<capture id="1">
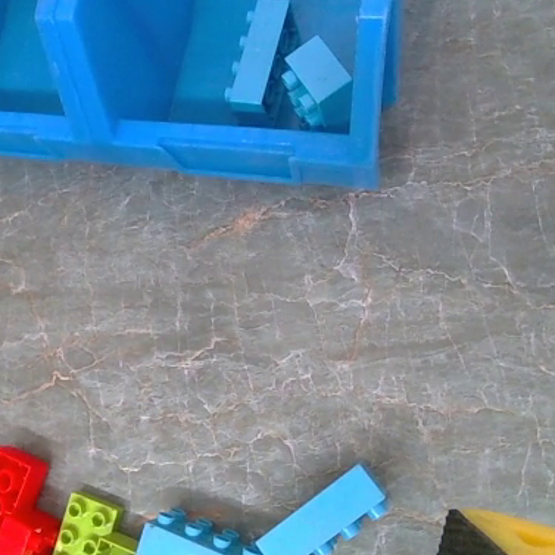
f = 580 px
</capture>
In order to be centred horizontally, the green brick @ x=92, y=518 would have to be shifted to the right.
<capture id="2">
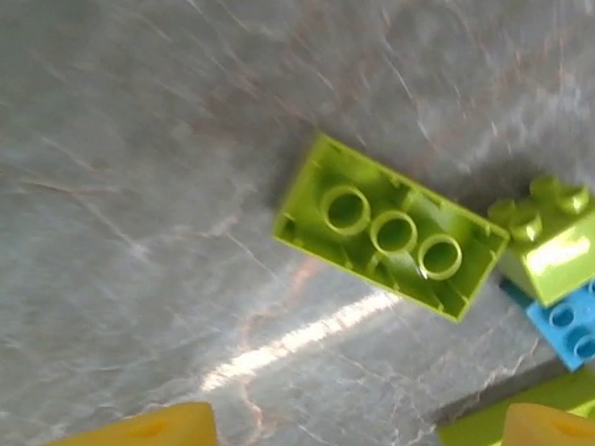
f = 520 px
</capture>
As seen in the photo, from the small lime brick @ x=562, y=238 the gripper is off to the left.
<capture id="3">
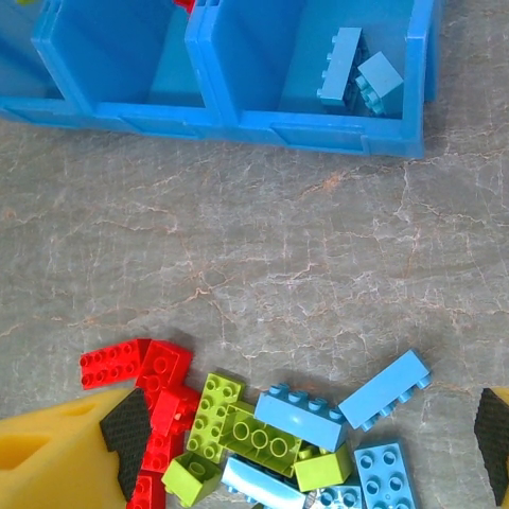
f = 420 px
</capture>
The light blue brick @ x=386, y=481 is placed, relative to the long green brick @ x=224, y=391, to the right in this shot.
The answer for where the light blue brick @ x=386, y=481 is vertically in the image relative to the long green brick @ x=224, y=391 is down.
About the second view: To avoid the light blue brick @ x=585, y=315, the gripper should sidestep left.
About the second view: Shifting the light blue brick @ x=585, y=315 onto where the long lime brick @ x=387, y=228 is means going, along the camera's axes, 66 mm to the left, 28 mm up and 14 mm back.
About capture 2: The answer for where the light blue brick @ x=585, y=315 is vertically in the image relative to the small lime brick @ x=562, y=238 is down.
